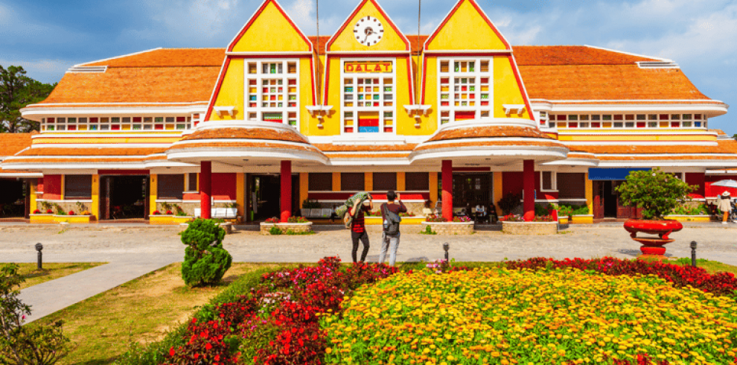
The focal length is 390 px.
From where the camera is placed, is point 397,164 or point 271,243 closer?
point 271,243

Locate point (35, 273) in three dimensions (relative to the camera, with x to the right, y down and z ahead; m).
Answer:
(-8.57, 2.35, 10.12)

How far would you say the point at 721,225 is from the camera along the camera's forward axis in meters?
21.4

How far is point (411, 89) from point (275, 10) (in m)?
9.44

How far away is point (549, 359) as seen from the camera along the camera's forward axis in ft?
14.5

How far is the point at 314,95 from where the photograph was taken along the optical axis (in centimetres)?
2294

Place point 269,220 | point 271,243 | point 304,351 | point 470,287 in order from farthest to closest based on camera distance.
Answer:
point 269,220
point 271,243
point 470,287
point 304,351

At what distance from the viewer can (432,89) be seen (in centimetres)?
2305

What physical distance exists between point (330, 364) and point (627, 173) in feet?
81.2

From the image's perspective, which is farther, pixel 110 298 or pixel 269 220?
pixel 269 220

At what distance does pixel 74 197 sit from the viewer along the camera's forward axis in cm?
2405

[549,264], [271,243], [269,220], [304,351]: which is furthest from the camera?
[269,220]

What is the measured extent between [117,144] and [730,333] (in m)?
29.1

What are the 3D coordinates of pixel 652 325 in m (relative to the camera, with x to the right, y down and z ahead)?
(3.95, 1.98, 5.47)

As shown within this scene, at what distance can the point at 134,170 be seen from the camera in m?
24.2

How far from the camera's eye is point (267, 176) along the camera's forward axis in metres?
27.0

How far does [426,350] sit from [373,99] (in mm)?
19729

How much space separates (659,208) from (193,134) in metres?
17.6

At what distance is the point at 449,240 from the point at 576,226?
9634mm

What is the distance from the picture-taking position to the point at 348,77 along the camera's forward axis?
22.8m

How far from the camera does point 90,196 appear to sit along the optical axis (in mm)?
24031

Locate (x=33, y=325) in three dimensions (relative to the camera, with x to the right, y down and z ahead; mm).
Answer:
(-5151, 2201, 6047)

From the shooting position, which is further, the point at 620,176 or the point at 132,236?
the point at 620,176
